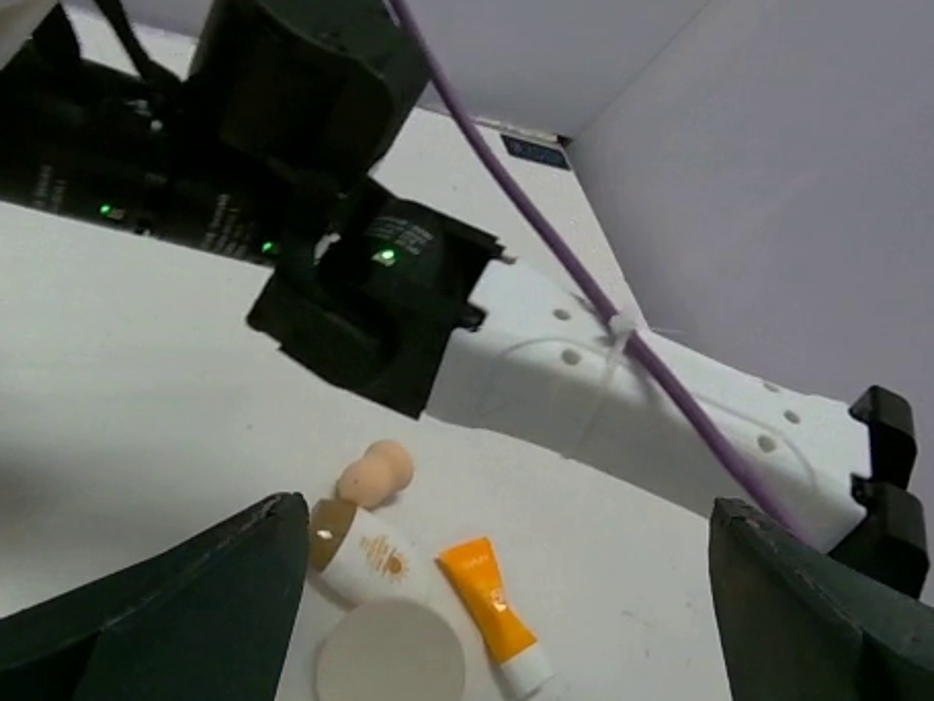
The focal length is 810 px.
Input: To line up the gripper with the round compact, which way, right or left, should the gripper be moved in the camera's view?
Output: Left
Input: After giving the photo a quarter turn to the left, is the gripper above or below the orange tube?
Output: Above
